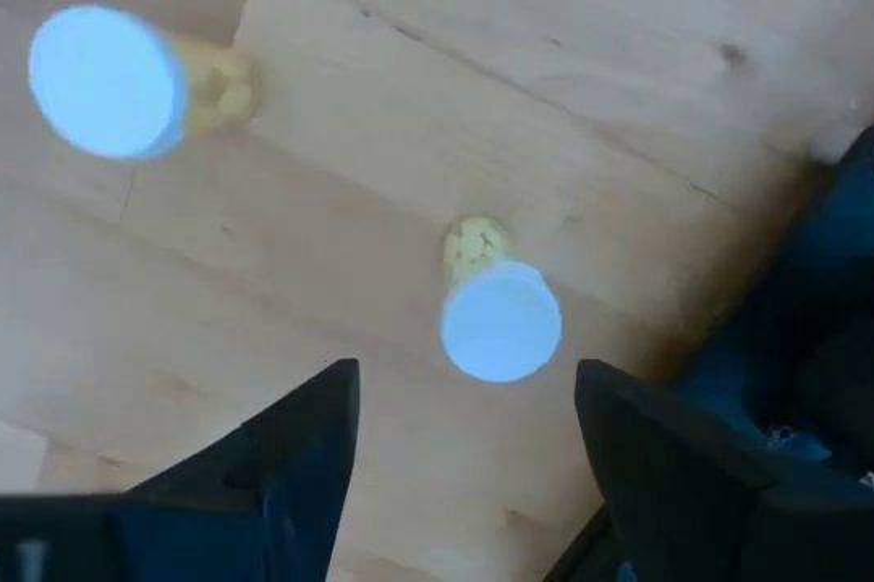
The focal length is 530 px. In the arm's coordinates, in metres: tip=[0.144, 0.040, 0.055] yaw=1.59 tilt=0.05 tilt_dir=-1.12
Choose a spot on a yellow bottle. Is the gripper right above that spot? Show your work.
Yellow bottle: pixel (499, 320)
Where the gripper would land: (476, 361)
Gap right in the image ~ 0.005 m
Gap up in the image ~ 0.010 m
Image right, in the arm's axes = (cos(yaw), sin(yaw)) = (cos(1.59), sin(1.59)) = (-0.019, 1.000)
Image up, in the arm's axes = (-sin(yaw), cos(yaw)) = (-1.000, -0.019)
Move = gap right * image right + gap up * image up = 0.005 * (-0.019, 1.000) + 0.010 * (-1.000, -0.019) = (-0.010, 0.005) m
Target = tip + move = (0.144, 0.040) + (-0.010, 0.005) = (0.134, 0.045) m
Length of the move = sqrt((-0.010)**2 + 0.005**2) = 0.011 m
Lined up (within 0.02 m)? 0.011 < 0.02, so yes
